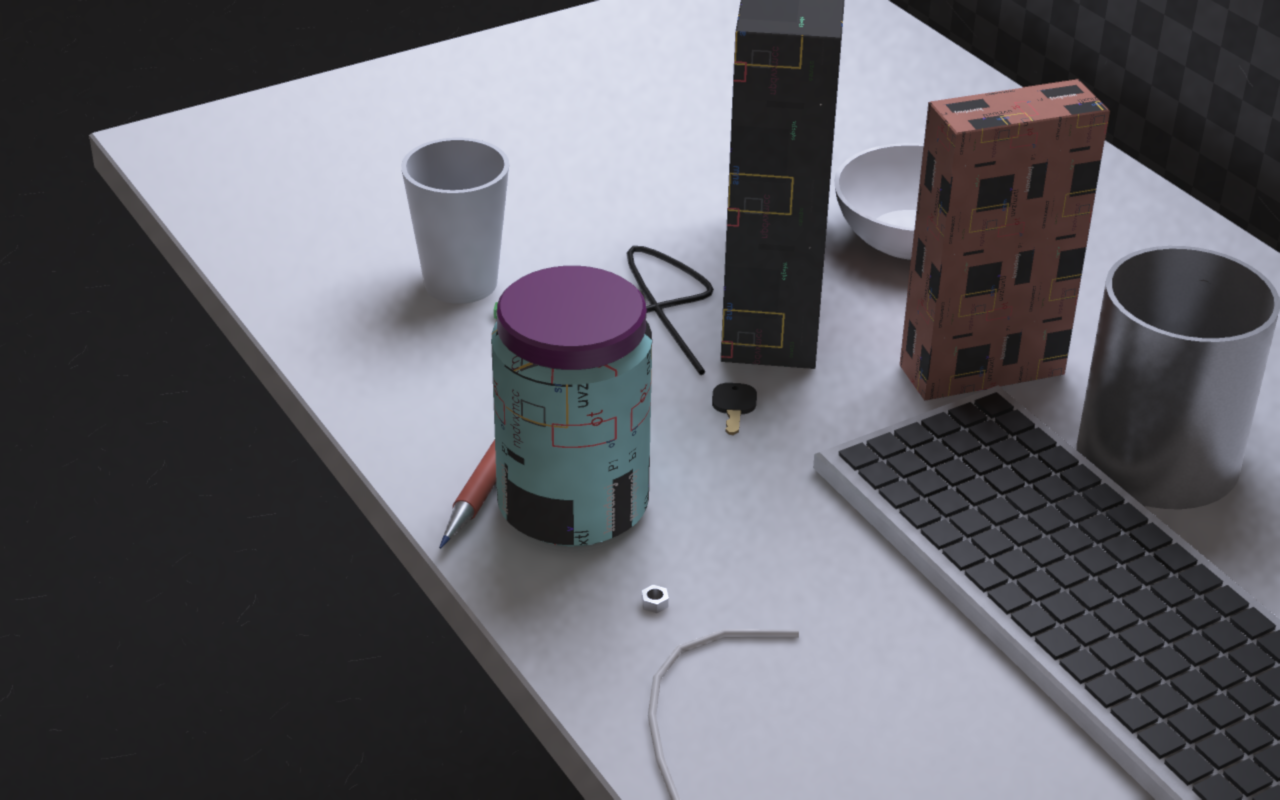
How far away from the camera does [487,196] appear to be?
1.24 metres

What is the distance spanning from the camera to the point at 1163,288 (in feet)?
3.80

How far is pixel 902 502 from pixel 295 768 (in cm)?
98.7

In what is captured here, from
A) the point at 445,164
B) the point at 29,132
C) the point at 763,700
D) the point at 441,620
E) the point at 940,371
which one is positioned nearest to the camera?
the point at 763,700

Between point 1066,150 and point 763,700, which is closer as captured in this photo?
point 763,700

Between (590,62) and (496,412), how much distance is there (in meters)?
0.53

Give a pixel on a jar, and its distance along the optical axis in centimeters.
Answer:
(572, 404), 104.3 centimeters

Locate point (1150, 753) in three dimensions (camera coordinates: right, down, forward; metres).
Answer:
(0.240, 0.167, 0.975)

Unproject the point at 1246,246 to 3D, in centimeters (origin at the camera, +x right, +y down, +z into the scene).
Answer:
(39.7, -10.0, 135.4)

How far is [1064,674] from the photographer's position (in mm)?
1016

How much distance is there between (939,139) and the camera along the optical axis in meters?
1.13

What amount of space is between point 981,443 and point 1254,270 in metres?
0.17

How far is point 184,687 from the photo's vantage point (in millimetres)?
2019

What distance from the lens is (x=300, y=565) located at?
7.095 feet

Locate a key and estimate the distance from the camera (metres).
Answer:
(734, 403), 1.206 metres

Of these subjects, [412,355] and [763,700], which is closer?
[763,700]

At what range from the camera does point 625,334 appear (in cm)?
103.8

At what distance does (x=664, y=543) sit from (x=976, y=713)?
19.6 centimetres

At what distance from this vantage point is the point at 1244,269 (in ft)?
3.71
